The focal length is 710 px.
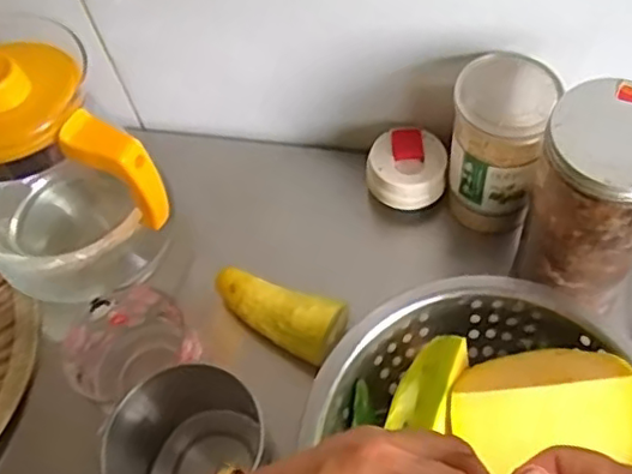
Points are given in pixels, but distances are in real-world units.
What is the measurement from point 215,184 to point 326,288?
15.2cm

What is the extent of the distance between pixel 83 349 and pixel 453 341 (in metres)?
0.280

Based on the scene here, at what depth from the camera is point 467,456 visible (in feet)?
1.134

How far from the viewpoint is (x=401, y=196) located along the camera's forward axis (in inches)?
25.34

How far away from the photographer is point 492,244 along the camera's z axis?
683 millimetres

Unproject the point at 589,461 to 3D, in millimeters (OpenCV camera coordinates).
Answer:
(120, 98, 304)

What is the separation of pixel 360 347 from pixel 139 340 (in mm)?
197

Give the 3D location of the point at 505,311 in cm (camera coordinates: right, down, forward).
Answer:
(15.3, 5.9, 55.5)

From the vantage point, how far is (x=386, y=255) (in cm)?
69.5

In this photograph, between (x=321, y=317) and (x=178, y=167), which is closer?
(x=321, y=317)

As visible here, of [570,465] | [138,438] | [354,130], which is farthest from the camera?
[354,130]

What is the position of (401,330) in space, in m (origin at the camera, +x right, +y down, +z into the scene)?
(0.069, 0.073, 0.560)

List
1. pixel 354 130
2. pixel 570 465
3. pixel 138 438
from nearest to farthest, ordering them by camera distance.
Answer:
1. pixel 570 465
2. pixel 138 438
3. pixel 354 130

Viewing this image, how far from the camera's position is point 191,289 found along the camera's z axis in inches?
26.81

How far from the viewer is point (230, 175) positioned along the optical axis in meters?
0.724

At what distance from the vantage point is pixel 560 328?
548 millimetres

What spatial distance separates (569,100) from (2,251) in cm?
48.9

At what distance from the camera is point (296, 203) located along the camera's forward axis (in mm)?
704

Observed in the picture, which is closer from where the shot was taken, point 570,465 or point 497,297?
point 570,465

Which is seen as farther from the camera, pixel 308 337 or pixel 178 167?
pixel 178 167

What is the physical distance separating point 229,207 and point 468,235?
0.764 feet

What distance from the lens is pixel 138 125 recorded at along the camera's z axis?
739mm

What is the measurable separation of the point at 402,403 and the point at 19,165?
0.316 metres
